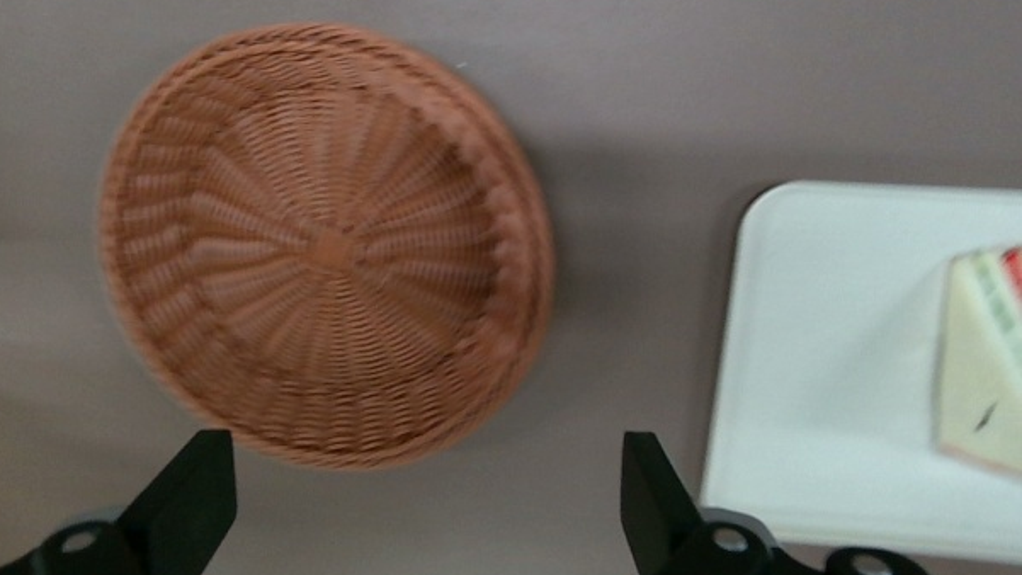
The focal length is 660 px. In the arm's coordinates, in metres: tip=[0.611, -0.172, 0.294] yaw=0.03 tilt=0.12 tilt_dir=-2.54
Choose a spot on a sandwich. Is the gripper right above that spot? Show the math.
Sandwich: at (978, 366)
Where the gripper would land: (503, 217)
Offset right in the image ≈ 0.319 m
Offset up in the image ≈ -0.107 m
Image right, in the arm's axes = (cos(yaw), sin(yaw)) = (cos(0.03), sin(0.03)) = (1.000, 0.030)
Image up, in the arm's axes = (-sin(yaw), cos(yaw)) = (-0.030, 1.000)
Move = offset right * image right + offset up * image up = 0.319 * (1.000, 0.030) + (-0.107) * (-0.030, 1.000) = (0.322, -0.097) m
Goal = tip + move = (0.611, -0.172) + (0.322, -0.097) = (0.933, -0.269) m
Length of the move = sqrt(0.322^2 + (-0.097)^2) = 0.336 m
Lined up (within 0.02 m)? 0.336 >= 0.02, so no
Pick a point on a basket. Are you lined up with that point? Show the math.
Basket: at (323, 247)
Where the gripper would land: (503, 217)
Offset right in the image ≈ -0.125 m
Offset up in the image ≈ -0.028 m
Image right, in the arm's axes = (cos(yaw), sin(yaw)) = (cos(0.03), sin(0.03)) = (1.000, 0.030)
Image up, in the arm's axes = (-sin(yaw), cos(yaw)) = (-0.030, 1.000)
Move = offset right * image right + offset up * image up = -0.125 * (1.000, 0.030) + (-0.028) * (-0.030, 1.000) = (-0.124, -0.032) m
Goal = tip + move = (0.611, -0.172) + (-0.124, -0.032) = (0.487, -0.204) m
Length of the move = sqrt((-0.124)^2 + (-0.032)^2) = 0.128 m
Lined up (within 0.02 m)? 0.128 >= 0.02, so no
